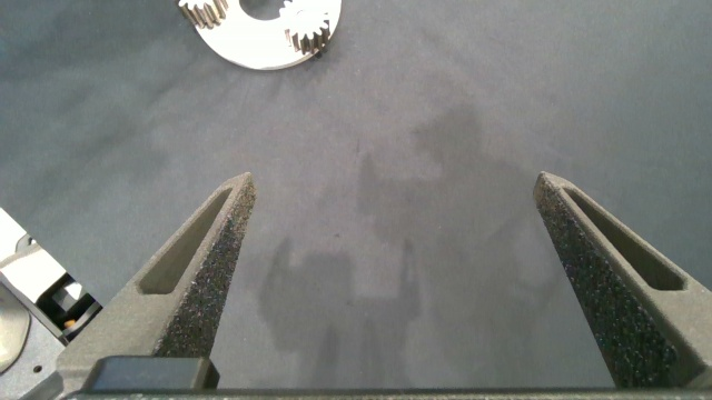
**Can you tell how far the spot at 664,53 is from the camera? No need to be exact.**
36 centimeters

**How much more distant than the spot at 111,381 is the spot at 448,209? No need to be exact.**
26 centimeters

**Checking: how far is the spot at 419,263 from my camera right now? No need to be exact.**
32 centimeters

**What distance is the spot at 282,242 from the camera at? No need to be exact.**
31 centimeters

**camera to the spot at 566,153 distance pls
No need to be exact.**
34 centimeters

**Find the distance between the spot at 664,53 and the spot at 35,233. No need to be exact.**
60 centimeters

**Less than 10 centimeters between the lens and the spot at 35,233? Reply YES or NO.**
NO

